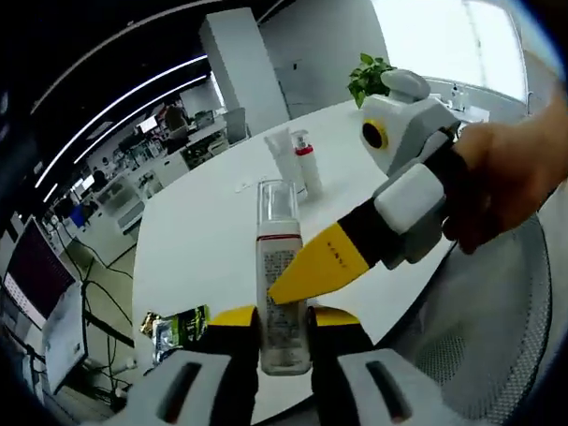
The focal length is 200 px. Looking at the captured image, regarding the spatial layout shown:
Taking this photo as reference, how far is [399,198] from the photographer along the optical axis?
7.4 centimetres

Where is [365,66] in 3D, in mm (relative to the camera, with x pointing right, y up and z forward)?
(454, 823, 815)

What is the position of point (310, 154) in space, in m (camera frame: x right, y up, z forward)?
(0.058, 0.132, 0.425)

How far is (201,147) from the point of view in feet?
8.305

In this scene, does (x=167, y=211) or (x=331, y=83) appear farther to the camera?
(x=331, y=83)

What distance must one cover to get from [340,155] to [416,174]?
602mm

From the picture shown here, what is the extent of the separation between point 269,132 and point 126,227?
5.328ft

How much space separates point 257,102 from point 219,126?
71.5 centimetres

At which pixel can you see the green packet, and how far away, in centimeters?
(174, 328), 29.7 centimeters

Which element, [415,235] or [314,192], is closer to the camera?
[415,235]

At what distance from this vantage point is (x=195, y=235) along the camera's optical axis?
523 mm

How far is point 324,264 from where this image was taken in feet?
0.269

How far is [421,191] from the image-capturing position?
70 mm

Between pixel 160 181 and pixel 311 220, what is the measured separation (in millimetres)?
2265

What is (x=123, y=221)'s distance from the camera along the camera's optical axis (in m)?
1.464

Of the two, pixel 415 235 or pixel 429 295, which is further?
pixel 429 295

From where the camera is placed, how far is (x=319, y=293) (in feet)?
0.267

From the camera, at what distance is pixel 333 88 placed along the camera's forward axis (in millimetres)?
2457
